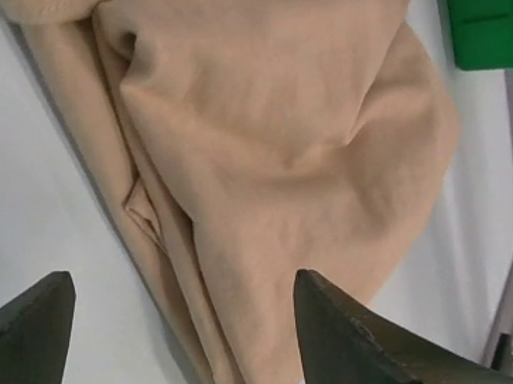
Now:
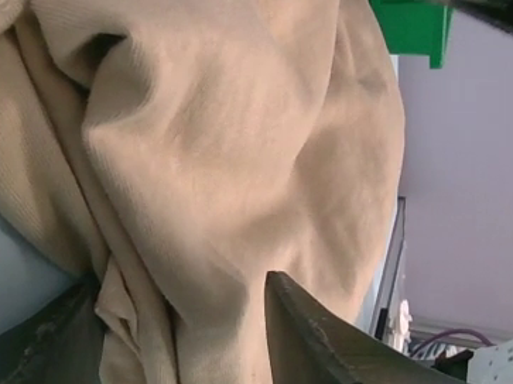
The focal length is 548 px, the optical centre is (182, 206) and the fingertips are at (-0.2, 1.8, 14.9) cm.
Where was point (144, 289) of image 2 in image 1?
[169, 198]
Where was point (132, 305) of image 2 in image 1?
[153, 210]
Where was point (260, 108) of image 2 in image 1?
[264, 97]
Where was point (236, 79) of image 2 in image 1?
[234, 73]
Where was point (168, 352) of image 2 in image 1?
[188, 248]
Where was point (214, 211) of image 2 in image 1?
[227, 158]
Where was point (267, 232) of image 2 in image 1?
[288, 184]
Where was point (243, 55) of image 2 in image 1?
[240, 59]
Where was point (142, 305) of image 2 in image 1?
[162, 211]
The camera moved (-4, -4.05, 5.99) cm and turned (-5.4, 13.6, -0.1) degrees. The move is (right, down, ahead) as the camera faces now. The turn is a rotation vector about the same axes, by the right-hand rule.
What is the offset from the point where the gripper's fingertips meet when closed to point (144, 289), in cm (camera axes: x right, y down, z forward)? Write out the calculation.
Match in image 1: (169, 198)
Lens distortion: small
Without the rotation = (169, 198) rotated by (5.4, -13.6, 0.1) degrees = (35, 145)
Parallax in y = 145 − 289 = -144 px
Pixels from centre = 145 − 206 = -61 px
Depth = (focal length × move down − pixels from centre × move ahead) ÷ parallax = (548 × (-4.05) − (-61) × 5.99) ÷ (-144) = (-2219.4 − (-365.39)) ÷ (-144) = -1854.01 ÷ (-144) = 12.9 cm
Right of the camera = (x − centre x) × depth ÷ focal length = (144 − 182) × 12.9 ÷ 548 = -0.9 cm
Down from the camera = (y − centre y) × depth ÷ focal length = (289 − 206) × 12.9 ÷ 548 = 2.0 cm
Offset = (right, down, depth) − fingertips = (-0.9, 2.0, 12.9) − (-0.2, 1.8, 14.9) = (-0.7, 0.2, -2.0) cm
Between the fingers? maybe
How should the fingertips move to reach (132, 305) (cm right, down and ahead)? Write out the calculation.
Match in image 1: (153, 210)
Lens distortion: small
Without the rotation = (153, 210) rotated by (5.4, -13.6, 0.1) degrees = (18, 157)
Parallax in y = 157 − 305 = -148 px
Pixels from centre = 157 − 206 = -49 px
Depth = (focal length × move down − pixels from centre × move ahead) ÷ parallax = (548 × (-4.05) − (-49) × 5.99) ÷ (-148) = (-2219.4 − (-293.51)) ÷ (-148) = -1925.89 ÷ (-148) = 13.0 cm
Right of the camera = (x − centre x) × depth ÷ focal length = (132 − 182) × 13.0 ÷ 548 = -1.2 cm
Down from the camera = (y − centre y) × depth ÷ focal length = (305 − 206) × 13.0 ÷ 548 = 2.3 cm
Offset = (right, down, depth) − fingertips = (-1.2, 2.3, 13.0) − (-0.2, 1.8, 14.9) = (-1.0, 0.5, -1.9) cm
Between the fingers? maybe
